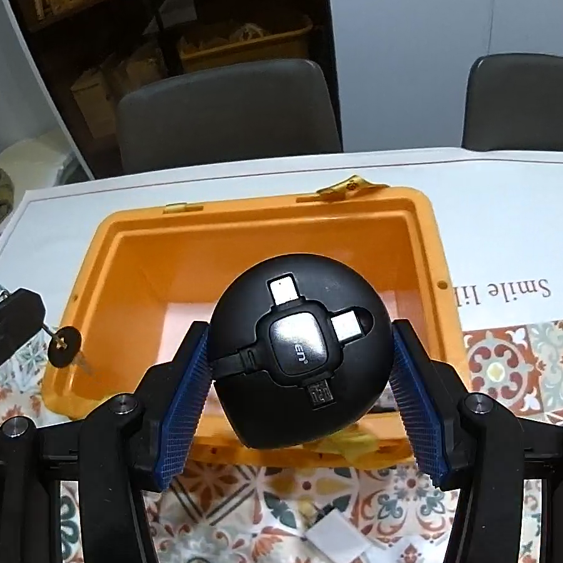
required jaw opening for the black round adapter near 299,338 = 0.051 meters
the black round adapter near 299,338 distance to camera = 0.098 meters
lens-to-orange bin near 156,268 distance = 0.371 meters
